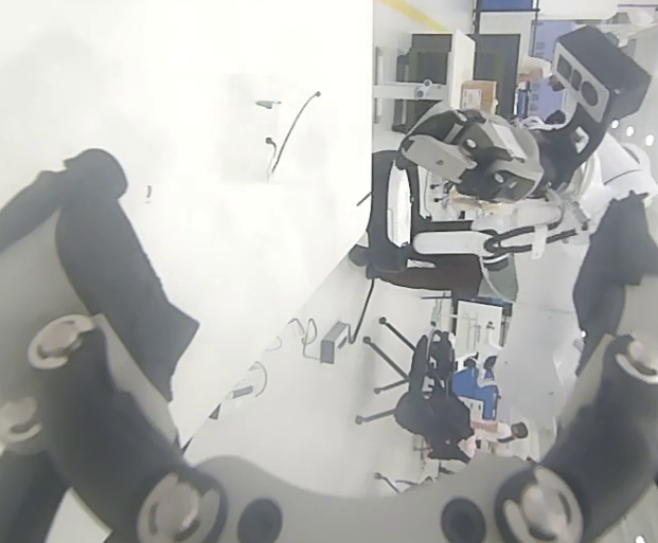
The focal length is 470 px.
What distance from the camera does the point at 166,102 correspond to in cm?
32.4

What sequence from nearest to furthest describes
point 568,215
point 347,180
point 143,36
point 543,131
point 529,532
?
point 529,532, point 143,36, point 543,131, point 568,215, point 347,180

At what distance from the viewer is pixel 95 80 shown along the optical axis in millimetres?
269

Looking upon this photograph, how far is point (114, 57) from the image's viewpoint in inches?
10.93

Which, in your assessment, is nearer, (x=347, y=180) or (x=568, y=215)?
(x=568, y=215)

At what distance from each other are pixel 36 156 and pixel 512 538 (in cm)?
27.0

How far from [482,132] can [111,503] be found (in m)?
0.338

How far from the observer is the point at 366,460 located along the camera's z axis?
369.6cm

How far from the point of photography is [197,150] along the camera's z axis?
0.364m

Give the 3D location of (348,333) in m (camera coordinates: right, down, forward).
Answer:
(0.138, 0.331, 2.926)

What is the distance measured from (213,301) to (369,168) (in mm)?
432

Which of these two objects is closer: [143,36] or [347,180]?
[143,36]

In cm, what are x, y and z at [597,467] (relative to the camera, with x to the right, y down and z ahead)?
(3.8, 2.6, 6.8)

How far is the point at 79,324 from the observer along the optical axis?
7.9cm

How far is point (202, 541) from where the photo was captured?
6.1cm

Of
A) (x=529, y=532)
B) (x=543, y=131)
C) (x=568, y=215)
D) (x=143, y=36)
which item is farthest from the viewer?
(x=568, y=215)

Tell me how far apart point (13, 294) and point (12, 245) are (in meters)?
0.011

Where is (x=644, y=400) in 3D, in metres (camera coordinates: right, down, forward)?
(0.049, 0.019, 0.073)

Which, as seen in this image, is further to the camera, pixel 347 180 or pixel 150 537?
pixel 347 180

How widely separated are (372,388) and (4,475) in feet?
11.904

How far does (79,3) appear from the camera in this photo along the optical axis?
0.820 ft

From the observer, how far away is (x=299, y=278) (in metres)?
0.580

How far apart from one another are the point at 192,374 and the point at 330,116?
0.351 m
